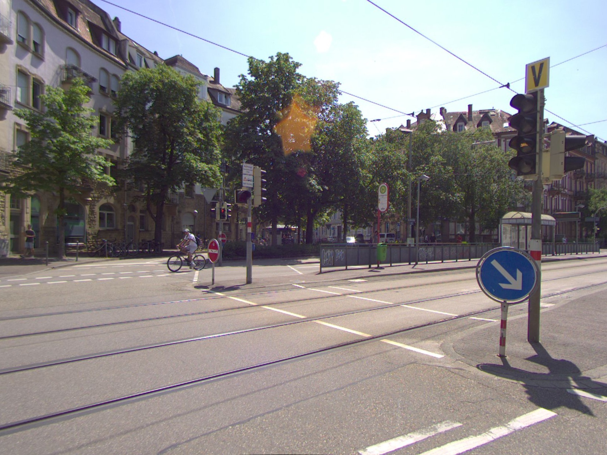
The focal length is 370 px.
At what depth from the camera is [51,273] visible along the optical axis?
13.0 m

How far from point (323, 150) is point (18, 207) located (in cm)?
1991

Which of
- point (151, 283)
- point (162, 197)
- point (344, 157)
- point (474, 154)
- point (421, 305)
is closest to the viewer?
point (421, 305)

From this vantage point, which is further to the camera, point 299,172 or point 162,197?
point 162,197

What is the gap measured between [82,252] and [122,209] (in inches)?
316

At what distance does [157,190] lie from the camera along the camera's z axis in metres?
29.9

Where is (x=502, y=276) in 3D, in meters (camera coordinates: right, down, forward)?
(2.42, 0.58, 4.66)

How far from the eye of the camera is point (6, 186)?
18.3 metres

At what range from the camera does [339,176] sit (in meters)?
27.2

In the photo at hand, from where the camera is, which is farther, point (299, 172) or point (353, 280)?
point (299, 172)

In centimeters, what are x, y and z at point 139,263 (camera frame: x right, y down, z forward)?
(-779, 165, 1732)

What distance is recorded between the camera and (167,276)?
39.8 ft

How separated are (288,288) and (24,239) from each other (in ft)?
60.7

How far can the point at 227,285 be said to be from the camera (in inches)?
397

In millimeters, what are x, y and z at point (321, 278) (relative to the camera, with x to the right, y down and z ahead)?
(571, 1539, 11812)

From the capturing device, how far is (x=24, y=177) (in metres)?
18.6

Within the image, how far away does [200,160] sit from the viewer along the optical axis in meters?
31.3

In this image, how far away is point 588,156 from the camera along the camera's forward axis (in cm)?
7211

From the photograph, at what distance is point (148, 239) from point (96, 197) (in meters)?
5.21

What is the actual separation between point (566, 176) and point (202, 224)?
60760 mm

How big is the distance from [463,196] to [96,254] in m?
34.8

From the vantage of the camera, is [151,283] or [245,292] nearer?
[245,292]

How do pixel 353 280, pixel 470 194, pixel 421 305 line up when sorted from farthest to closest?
pixel 470 194
pixel 353 280
pixel 421 305
